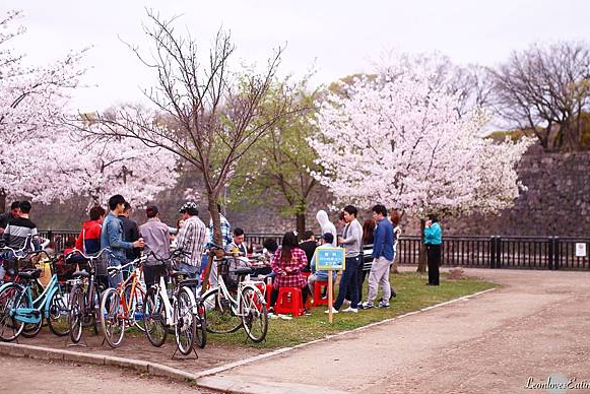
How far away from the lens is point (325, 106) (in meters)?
29.3

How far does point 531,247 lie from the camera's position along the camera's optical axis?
1205 inches

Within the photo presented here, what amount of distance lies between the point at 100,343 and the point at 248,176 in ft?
68.1

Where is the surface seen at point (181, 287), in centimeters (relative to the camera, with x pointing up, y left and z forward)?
(-113, 141, 975)

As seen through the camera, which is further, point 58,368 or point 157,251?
point 157,251

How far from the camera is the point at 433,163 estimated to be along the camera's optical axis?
77.8 ft

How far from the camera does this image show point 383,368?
8.82m

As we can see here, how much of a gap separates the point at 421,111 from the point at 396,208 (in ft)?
11.0

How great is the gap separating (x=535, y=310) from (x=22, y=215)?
8.97 metres

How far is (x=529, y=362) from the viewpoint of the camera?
351 inches

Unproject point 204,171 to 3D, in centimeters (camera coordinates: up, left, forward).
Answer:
(40, 139, 1205)

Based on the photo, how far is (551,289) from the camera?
18321mm

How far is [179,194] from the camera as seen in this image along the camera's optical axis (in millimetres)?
51057

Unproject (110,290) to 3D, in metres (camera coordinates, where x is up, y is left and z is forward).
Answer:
(-1.23, 2.42, 10.30)

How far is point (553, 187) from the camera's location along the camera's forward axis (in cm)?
4188

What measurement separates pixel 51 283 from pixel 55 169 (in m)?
18.6

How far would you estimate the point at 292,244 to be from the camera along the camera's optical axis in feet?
43.2

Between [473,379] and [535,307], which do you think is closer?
[473,379]

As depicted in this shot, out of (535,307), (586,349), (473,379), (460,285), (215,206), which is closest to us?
(473,379)

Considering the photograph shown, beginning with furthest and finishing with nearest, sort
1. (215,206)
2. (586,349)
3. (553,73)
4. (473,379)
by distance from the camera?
(553,73), (215,206), (586,349), (473,379)

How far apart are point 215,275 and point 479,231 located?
3383 cm

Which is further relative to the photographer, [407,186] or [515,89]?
[515,89]

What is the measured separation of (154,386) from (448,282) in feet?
44.6
